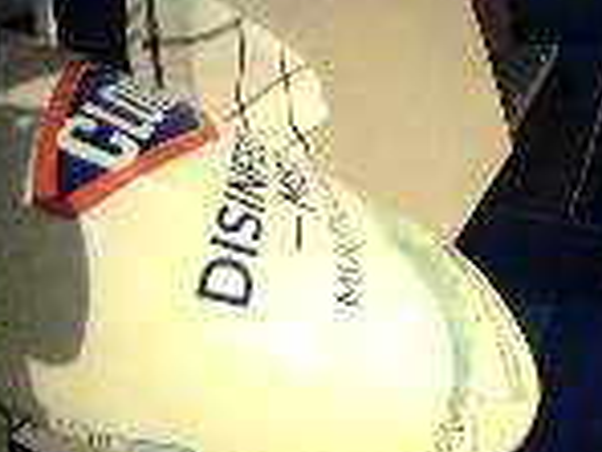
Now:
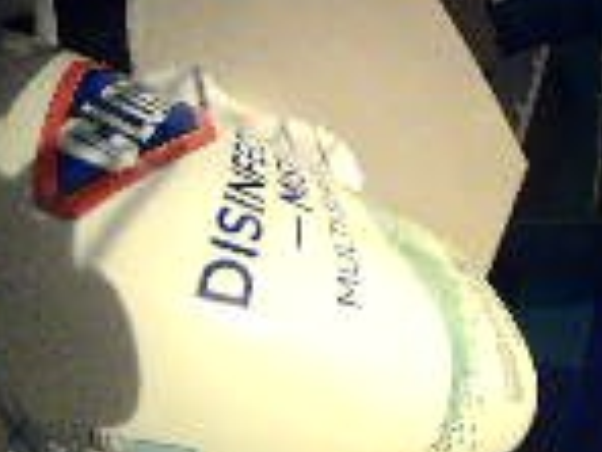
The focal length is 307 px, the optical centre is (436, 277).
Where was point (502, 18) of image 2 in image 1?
[522, 8]
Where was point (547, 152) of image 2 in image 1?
[535, 147]
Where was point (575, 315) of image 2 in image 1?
[534, 315]
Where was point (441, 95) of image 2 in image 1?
[436, 57]
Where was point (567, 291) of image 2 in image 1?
[530, 289]
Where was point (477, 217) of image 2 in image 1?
[450, 192]
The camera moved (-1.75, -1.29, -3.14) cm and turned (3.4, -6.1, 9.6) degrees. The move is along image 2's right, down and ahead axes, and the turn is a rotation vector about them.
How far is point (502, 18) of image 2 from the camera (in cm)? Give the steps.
In image 1: (522, 8)
Lens distortion: too large to triangulate
Depth by eye: about 198.3 cm
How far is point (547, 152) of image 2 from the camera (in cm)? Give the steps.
In image 1: (535, 147)
Lens distortion: too large to triangulate
Depth by eye: about 158.6 cm
